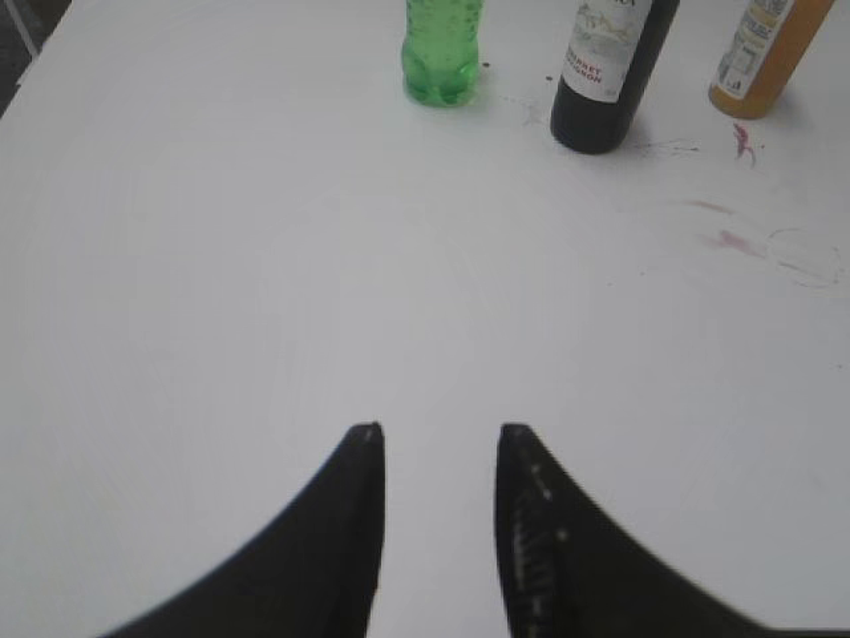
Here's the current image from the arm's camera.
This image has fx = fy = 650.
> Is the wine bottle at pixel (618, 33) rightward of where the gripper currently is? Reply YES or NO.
YES
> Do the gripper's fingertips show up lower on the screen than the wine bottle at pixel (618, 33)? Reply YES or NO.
YES
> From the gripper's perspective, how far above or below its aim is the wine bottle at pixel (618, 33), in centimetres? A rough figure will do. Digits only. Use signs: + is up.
8
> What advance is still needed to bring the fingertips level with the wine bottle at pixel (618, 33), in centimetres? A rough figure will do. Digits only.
34
